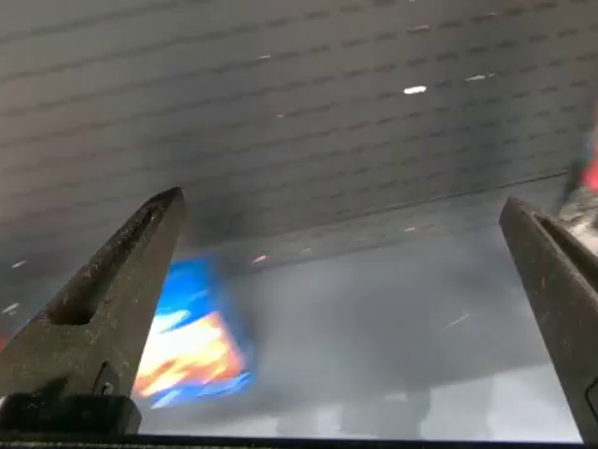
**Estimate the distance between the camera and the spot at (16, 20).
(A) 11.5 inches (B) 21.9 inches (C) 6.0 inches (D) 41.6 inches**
(A)

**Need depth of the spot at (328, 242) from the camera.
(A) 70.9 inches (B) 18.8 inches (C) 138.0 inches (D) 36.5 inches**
(B)

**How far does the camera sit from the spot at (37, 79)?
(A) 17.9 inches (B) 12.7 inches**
(B)

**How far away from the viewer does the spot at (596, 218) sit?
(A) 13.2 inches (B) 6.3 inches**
(A)

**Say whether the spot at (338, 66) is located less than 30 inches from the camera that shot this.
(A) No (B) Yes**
(B)

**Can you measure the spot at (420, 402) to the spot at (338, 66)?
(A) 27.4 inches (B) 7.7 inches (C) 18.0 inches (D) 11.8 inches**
(D)

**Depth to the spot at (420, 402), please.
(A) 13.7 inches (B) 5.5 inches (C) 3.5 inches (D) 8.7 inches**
(A)

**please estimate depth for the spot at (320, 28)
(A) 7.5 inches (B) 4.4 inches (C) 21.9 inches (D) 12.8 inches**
(D)

